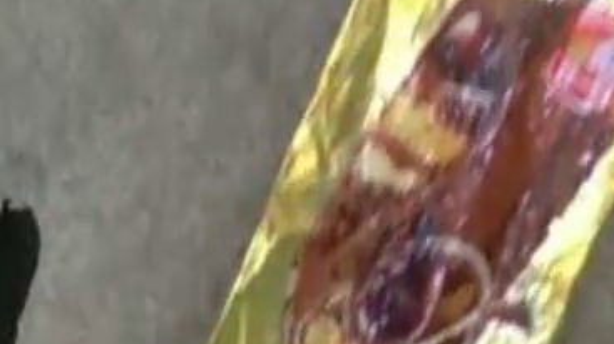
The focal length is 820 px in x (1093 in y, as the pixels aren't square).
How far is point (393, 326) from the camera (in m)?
0.179
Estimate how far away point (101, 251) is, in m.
0.198
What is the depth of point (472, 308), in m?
0.179
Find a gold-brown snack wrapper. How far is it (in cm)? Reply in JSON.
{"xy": [440, 207], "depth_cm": 18.2}
